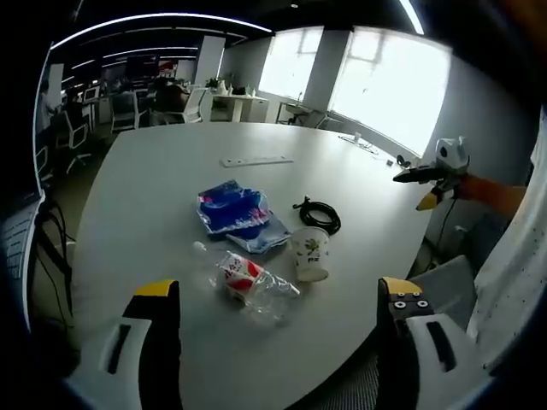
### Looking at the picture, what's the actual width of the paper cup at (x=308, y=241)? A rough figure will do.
6cm

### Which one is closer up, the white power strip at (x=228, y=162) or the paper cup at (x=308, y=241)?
the paper cup

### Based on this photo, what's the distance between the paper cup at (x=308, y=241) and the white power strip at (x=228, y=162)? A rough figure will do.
41cm

